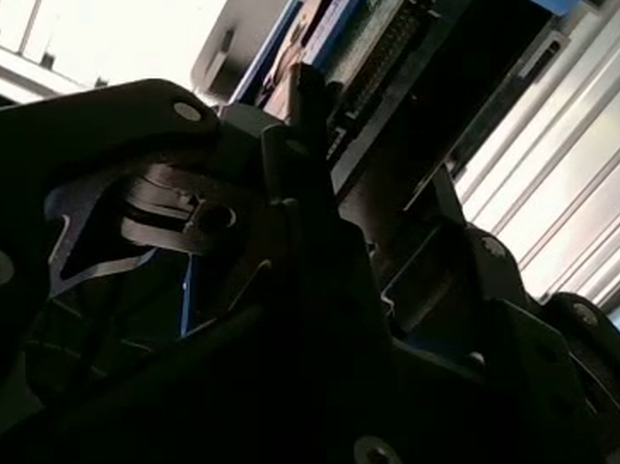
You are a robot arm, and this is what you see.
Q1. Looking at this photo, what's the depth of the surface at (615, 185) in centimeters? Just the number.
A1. 51.5

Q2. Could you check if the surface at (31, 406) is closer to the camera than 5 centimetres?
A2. No

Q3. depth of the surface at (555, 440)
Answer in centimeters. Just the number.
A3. 8.2

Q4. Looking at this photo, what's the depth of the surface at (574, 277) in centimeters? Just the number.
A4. 56.5

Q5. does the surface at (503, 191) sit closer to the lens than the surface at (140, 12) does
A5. No

